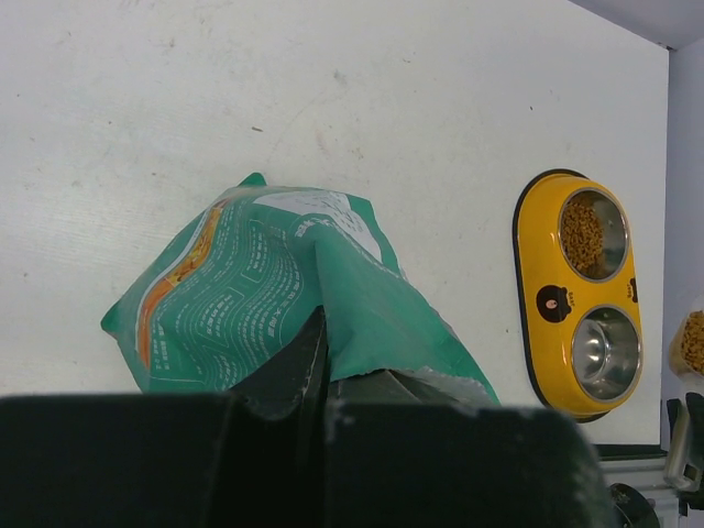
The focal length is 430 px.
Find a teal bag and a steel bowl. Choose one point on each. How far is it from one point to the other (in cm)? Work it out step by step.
Teal bag: pixel (270, 253), depth ~ 19.2 cm
Steel bowl: pixel (607, 341), depth ~ 64.8 cm
Difference in the image plane ~ 44.1 cm
Depth difference = 64.8 - 19.2 = 45.6 cm
Distance = sqrt(difference in the image plane**2 + depth difference**2) = sqrt(44.1**2 + 45.6**2) = 63.4 cm
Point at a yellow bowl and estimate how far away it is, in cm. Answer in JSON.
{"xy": [580, 316], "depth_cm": 59.4}
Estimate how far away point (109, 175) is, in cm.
43.5
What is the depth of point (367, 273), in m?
0.148
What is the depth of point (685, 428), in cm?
42.1
